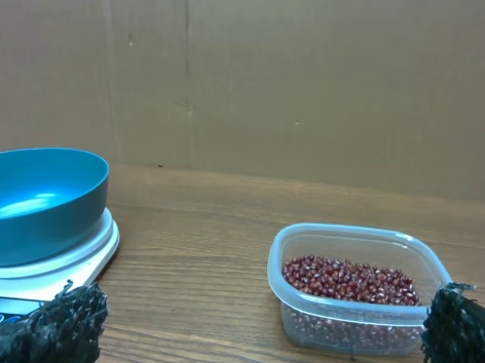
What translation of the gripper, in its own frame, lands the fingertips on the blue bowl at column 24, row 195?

left 29.7 cm, then down 10.8 cm, then forward 28.1 cm

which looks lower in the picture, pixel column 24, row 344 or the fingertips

pixel column 24, row 344

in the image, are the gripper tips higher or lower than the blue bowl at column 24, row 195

lower

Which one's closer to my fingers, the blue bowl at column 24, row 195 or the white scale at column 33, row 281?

white scale

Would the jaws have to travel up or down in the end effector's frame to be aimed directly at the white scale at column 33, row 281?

down

